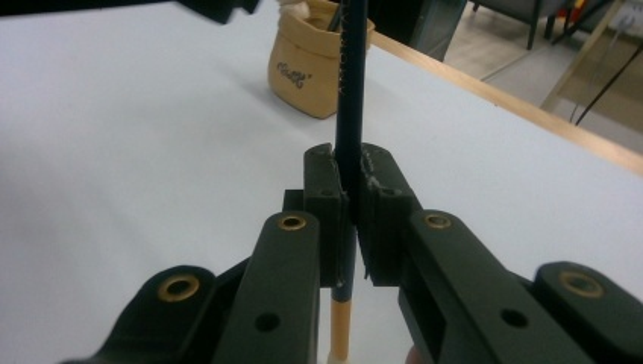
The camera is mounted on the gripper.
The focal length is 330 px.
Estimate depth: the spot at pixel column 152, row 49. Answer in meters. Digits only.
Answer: 0.337
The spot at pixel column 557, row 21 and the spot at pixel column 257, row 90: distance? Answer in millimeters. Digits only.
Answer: 4158
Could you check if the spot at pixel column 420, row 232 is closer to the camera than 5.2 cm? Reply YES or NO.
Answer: NO
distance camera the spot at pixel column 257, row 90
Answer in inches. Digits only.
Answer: 12.3
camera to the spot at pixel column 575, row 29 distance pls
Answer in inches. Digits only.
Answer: 121.4
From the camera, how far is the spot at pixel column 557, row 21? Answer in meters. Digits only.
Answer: 3.305
